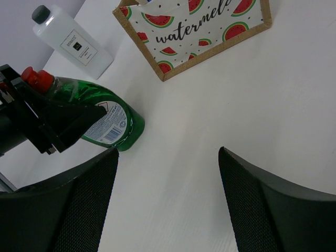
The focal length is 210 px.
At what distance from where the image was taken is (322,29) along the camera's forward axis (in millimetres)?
317

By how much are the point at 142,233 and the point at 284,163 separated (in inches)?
9.05

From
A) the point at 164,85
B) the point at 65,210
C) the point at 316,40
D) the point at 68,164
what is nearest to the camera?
the point at 65,210

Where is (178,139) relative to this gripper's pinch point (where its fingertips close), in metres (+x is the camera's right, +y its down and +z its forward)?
(0.014, 0.005, 0.201)

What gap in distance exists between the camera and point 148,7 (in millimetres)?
286

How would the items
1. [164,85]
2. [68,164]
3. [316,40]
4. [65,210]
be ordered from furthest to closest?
[68,164] > [164,85] > [316,40] > [65,210]

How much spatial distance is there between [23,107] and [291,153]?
1.076ft

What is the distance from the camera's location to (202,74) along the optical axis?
0.383 meters

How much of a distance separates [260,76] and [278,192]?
298mm

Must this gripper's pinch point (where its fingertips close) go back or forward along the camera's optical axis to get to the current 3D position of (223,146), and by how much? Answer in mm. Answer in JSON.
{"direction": "forward", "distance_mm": 135}

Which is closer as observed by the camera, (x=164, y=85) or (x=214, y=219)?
(x=214, y=219)

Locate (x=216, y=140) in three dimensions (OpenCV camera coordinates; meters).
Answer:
(0.072, 0.021, 0.319)

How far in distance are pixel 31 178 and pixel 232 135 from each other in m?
0.480

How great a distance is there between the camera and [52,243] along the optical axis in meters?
0.071

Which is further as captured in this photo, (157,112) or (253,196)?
(157,112)

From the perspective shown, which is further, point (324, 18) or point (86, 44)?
point (86, 44)

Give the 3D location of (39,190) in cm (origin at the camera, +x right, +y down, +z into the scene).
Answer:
(-4.6, 2.2, 7.2)

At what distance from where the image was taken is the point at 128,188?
356 millimetres

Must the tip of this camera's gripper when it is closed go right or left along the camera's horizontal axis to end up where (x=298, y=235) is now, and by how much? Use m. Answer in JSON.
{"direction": "right", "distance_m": 0.040}

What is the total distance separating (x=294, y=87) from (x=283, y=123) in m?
0.061

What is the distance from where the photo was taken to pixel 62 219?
0.072 m

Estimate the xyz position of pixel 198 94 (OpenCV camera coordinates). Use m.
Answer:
(0.051, -0.058, 0.369)

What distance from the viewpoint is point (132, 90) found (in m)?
0.449

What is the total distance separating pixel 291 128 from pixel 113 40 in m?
0.493

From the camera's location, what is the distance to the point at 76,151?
0.455 metres

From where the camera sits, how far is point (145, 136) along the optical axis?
384 millimetres

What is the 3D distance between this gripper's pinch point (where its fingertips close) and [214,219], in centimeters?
17.7
